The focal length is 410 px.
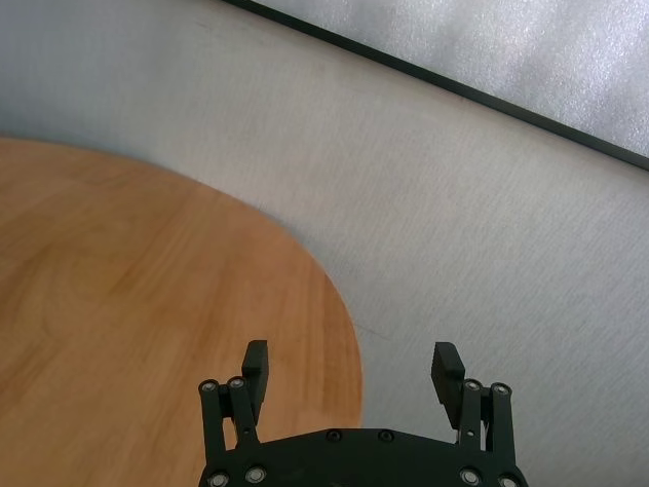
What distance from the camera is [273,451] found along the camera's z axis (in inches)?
4.30

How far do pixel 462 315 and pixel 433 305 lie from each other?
1.68 inches

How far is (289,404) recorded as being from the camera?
12.30 inches

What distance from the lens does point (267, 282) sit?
44.2cm

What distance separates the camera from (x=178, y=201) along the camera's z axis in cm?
53.0

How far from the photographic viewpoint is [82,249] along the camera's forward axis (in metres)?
0.388

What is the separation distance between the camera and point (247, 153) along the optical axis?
0.565 meters

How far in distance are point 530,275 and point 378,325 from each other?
0.224 meters

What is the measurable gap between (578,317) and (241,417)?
0.550 metres

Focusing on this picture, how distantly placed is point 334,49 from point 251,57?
0.357ft

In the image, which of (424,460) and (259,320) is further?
(259,320)

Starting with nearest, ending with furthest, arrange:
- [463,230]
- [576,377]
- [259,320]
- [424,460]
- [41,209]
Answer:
[424,460] → [259,320] → [41,209] → [463,230] → [576,377]

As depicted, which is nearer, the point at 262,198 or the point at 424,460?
the point at 424,460

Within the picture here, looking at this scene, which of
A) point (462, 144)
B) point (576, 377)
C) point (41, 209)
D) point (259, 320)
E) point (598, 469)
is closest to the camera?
point (259, 320)

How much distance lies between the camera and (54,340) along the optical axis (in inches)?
11.50

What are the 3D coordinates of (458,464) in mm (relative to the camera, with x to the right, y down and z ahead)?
(35, 58, 104)

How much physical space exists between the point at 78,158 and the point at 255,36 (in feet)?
0.936

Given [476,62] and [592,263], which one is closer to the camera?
[476,62]

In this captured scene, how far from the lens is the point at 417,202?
53.0 centimetres

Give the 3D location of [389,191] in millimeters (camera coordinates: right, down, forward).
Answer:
(86, -68, 535)

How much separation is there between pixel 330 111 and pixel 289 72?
7.0 cm

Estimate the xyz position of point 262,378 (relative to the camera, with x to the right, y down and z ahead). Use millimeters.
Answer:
(-23, 50, 150)

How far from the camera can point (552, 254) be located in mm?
511
